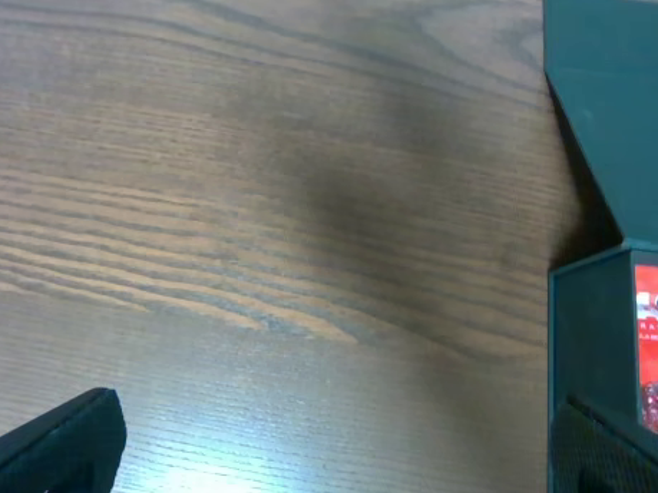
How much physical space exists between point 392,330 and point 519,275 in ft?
0.324

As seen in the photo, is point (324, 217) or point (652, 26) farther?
point (652, 26)

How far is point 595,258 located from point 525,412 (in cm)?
10.9

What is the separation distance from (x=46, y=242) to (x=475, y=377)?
11.70 inches

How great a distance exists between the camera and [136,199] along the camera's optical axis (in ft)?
1.049

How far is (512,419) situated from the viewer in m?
0.299

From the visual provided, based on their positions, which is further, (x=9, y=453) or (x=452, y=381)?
(x=452, y=381)

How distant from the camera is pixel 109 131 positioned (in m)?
0.331

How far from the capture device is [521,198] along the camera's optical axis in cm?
33.7

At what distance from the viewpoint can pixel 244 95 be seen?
344mm

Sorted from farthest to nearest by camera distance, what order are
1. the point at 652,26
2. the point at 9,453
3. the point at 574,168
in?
the point at 652,26 → the point at 574,168 → the point at 9,453

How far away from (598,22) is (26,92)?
447 millimetres

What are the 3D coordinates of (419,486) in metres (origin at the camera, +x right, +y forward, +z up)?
(0.056, 0.286, -0.149)

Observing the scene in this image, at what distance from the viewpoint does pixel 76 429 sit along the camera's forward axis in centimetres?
7.9

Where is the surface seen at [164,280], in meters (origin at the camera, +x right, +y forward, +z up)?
(-0.109, 0.307, -0.022)

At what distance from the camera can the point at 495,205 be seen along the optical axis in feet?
1.096

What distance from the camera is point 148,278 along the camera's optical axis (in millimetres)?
307

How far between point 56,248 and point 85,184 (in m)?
0.048

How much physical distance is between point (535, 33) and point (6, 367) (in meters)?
0.451

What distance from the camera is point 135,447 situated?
28.2 centimetres

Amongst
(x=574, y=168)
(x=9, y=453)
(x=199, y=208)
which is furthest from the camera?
(x=574, y=168)

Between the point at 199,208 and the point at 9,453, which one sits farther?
the point at 199,208

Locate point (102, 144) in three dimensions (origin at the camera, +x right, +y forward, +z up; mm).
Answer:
(-160, 328, 72)
